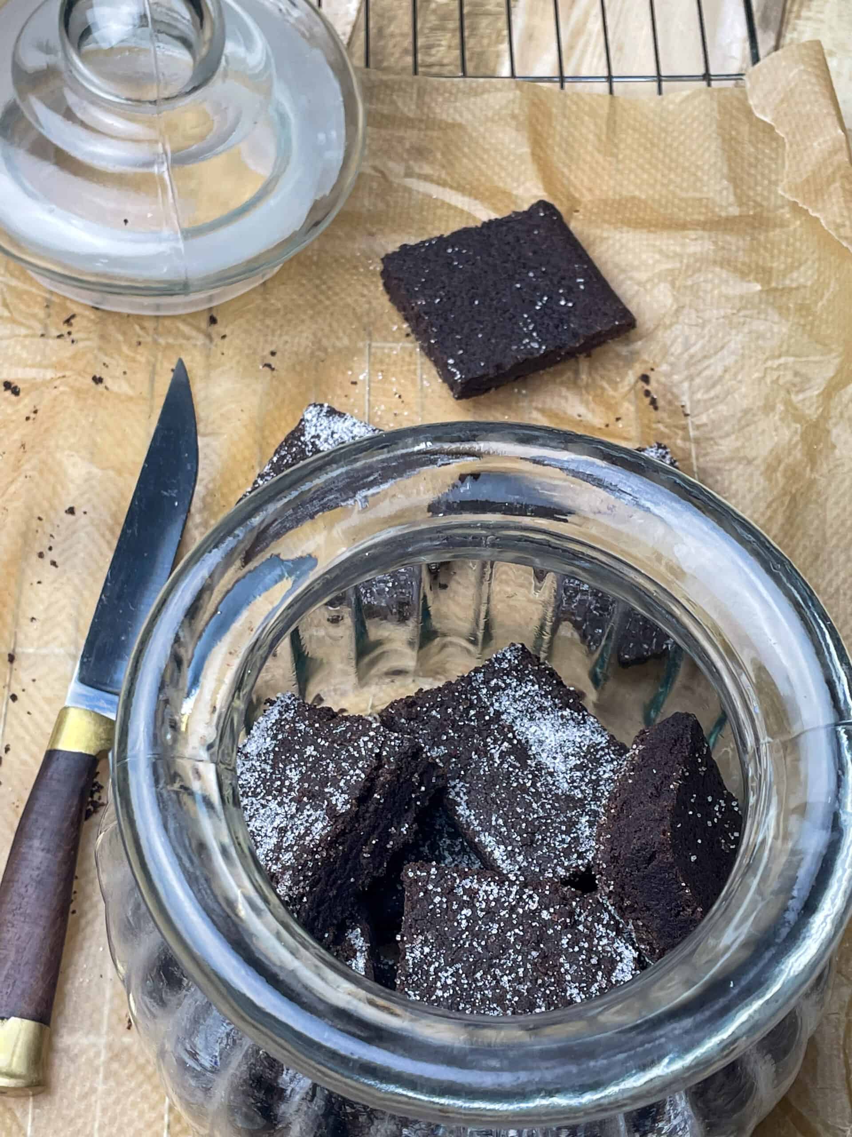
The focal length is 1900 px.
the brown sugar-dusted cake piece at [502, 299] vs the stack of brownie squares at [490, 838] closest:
the stack of brownie squares
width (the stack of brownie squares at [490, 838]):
11.0 cm
